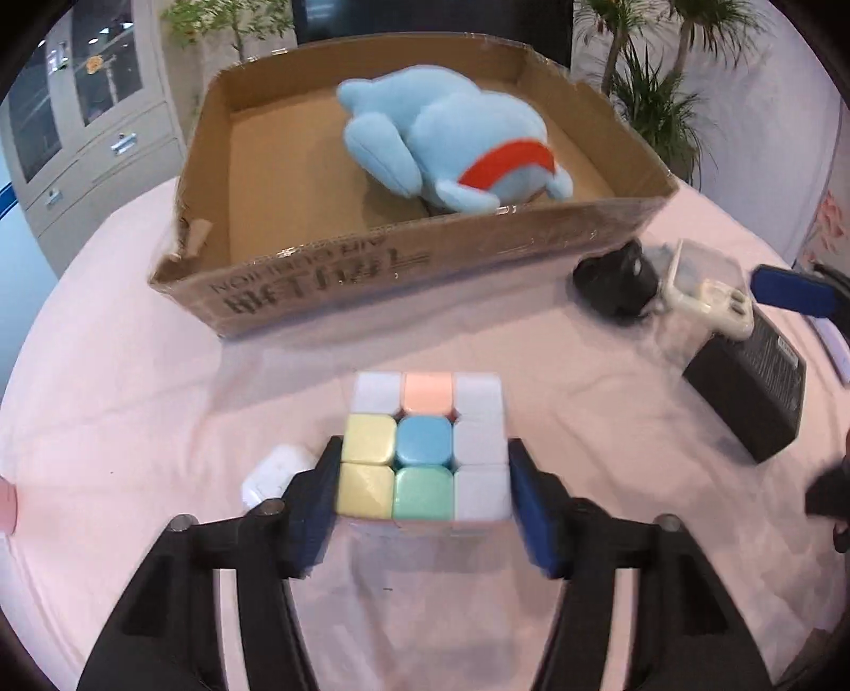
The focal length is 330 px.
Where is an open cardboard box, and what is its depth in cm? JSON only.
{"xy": [372, 271], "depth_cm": 18.8}
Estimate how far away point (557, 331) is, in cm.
20.2
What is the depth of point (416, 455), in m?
0.102
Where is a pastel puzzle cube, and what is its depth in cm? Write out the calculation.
Position in the image: (425, 444)
Edges: (396, 441), (452, 441)
Size in pixels = 452 - 396 = 56 px
Real size ~ 1.9 cm
Distance = focal length * real size / size in pixels = 330 * 1.9 / 56 = 11.2 cm
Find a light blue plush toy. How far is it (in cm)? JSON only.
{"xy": [452, 138], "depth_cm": 18.2}
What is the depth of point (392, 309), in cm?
21.6
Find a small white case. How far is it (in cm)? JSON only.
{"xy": [274, 473], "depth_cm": 14.2}
